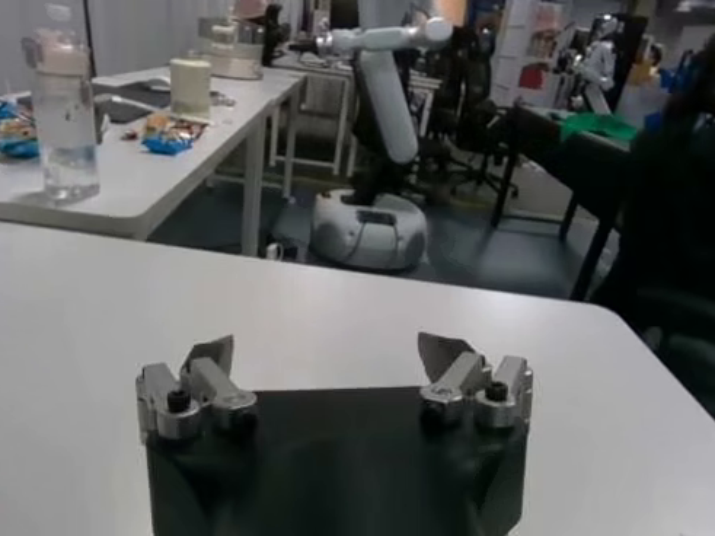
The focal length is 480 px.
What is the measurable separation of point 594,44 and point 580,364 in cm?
588.8

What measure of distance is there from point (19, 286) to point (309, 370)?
28.5cm

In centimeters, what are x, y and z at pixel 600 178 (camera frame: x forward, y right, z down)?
(200.7, 99.1, -36.5)

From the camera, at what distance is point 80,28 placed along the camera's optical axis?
2.584 meters

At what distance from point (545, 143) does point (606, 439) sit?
2351 mm

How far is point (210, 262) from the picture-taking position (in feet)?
1.719

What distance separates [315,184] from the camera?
3.500 meters

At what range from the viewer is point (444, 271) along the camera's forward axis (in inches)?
100.71

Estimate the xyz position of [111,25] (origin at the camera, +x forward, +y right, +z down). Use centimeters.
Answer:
(288.9, -150.9, -148.2)

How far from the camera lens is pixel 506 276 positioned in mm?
2599

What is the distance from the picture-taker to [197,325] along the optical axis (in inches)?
16.51

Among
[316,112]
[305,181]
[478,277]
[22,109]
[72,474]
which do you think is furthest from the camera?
[316,112]

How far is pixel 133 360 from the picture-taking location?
36.6 centimetres

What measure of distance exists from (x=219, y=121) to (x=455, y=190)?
2762mm

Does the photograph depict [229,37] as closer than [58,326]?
No

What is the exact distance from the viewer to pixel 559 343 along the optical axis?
0.482m

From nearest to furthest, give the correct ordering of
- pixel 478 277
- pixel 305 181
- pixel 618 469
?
pixel 618 469 → pixel 478 277 → pixel 305 181

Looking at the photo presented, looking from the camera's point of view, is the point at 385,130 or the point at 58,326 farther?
the point at 385,130

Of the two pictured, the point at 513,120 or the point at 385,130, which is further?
the point at 513,120

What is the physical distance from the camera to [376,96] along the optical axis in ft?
6.719

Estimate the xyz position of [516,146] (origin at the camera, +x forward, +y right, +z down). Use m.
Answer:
(2.809, 0.907, -0.696)

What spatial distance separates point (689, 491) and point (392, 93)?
1.919 metres

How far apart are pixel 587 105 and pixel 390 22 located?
4.185 meters
